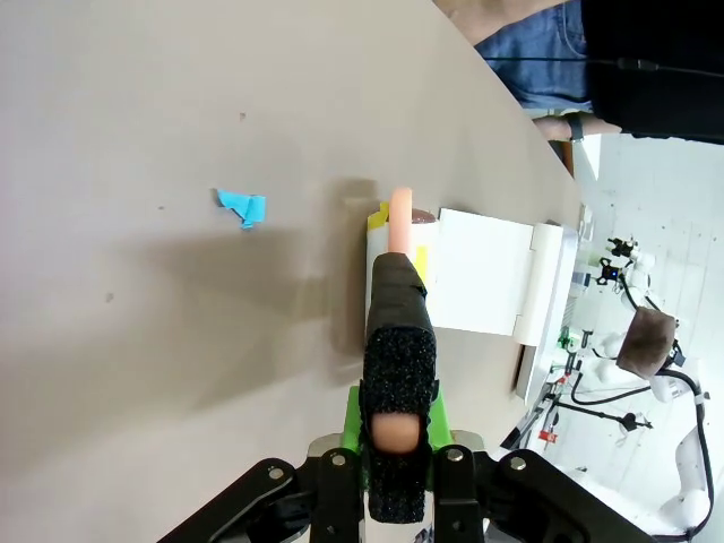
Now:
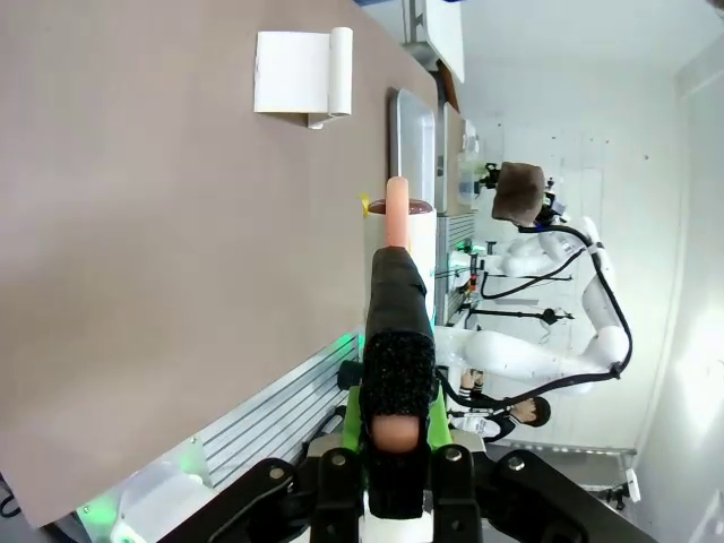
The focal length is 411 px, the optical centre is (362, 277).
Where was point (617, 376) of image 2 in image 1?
[689, 539]
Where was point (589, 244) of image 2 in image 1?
[697, 393]
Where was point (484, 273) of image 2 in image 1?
[579, 374]
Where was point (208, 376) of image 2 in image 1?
out of view
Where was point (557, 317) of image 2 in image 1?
[637, 424]
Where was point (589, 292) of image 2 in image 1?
[685, 446]
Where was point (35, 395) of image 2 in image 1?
out of view
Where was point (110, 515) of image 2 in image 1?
out of view
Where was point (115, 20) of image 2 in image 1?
[243, 253]
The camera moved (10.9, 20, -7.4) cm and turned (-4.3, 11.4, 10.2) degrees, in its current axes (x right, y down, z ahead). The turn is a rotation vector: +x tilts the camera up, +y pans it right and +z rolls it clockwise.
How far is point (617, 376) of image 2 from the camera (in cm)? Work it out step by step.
Match in image 1: (689, 539)
Lens distortion: too large to triangulate
Depth by eye ≈ 89.7 cm
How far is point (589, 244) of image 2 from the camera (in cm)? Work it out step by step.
Match in image 1: (697, 393)
Lens distortion: too large to triangulate
Depth by eye ≈ 109.9 cm
